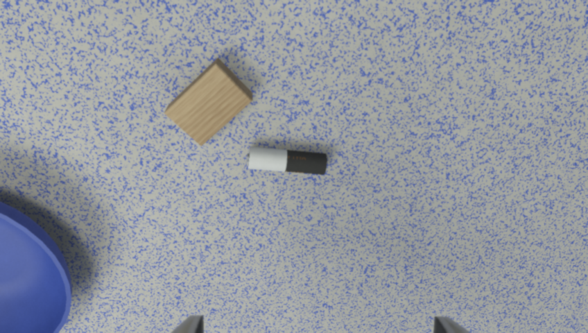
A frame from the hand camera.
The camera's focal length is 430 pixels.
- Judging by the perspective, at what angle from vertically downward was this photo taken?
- About 28 degrees.
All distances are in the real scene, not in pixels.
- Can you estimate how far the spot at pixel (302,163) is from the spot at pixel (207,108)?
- About 68 millimeters.
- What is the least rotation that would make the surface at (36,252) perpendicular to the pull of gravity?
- About 1 degree.
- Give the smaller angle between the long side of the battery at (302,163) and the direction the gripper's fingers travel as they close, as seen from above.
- About 7 degrees.
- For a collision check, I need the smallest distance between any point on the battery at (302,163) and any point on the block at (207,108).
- About 23 millimeters.
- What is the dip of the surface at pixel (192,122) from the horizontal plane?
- About 0 degrees.
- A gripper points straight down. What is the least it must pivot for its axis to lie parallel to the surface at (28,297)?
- About 58 degrees.
